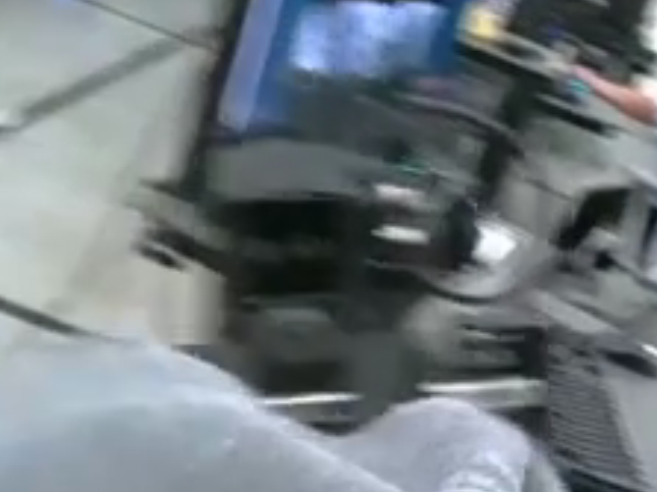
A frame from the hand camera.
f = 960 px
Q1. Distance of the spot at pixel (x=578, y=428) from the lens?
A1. Around 1.161 m.

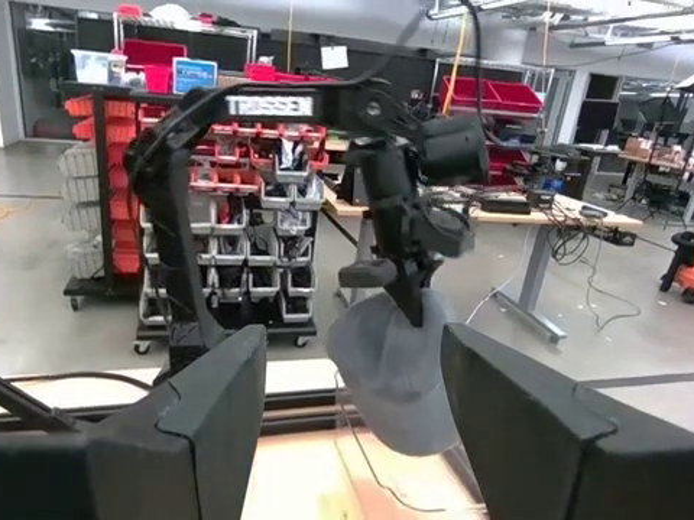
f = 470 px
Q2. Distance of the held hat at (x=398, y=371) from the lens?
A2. Around 0.557 m.

